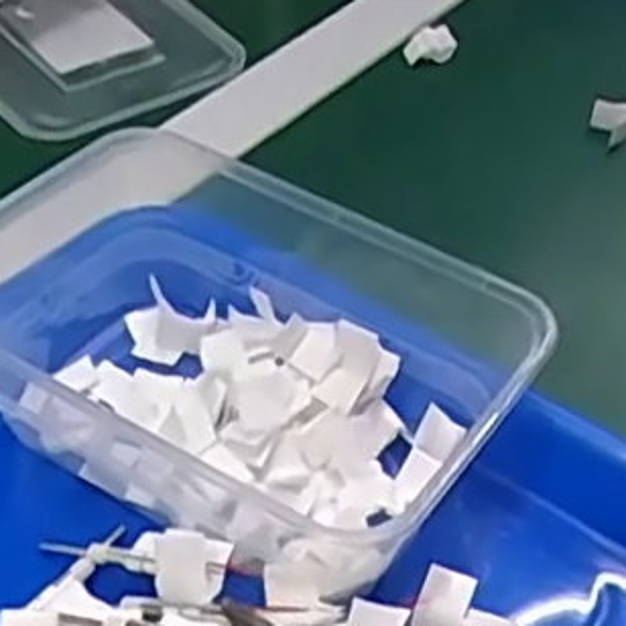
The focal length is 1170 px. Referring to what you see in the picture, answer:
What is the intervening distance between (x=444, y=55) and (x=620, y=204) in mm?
126

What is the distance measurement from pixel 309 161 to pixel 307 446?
0.241m

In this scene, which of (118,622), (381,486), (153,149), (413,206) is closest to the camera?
(118,622)

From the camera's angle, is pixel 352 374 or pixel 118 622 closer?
pixel 118 622

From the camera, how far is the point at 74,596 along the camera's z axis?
31.9cm

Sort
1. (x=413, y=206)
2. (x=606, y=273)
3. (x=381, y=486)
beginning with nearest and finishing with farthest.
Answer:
(x=381, y=486) < (x=606, y=273) < (x=413, y=206)

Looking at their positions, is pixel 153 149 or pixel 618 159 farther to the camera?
pixel 618 159

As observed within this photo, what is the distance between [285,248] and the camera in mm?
398

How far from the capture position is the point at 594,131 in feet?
1.698

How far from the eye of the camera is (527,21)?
1.898 feet

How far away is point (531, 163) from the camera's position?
0.513 m

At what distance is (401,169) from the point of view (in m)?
0.545

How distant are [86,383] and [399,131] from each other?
0.227 meters

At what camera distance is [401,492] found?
353 mm

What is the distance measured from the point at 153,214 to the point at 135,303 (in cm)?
3.2

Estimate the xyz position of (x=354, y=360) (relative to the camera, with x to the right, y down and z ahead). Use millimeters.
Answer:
(13, 15, 374)

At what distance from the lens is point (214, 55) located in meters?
0.565

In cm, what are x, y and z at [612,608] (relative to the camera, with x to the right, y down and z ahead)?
(8.7, 8.6, 33.4)

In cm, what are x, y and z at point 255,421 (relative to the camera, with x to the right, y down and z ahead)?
(-1.7, 3.2, 35.0)

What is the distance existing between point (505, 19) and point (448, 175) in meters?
0.102

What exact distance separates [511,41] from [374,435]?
10.61 inches

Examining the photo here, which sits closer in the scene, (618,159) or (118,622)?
(118,622)

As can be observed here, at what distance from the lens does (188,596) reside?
1.032ft
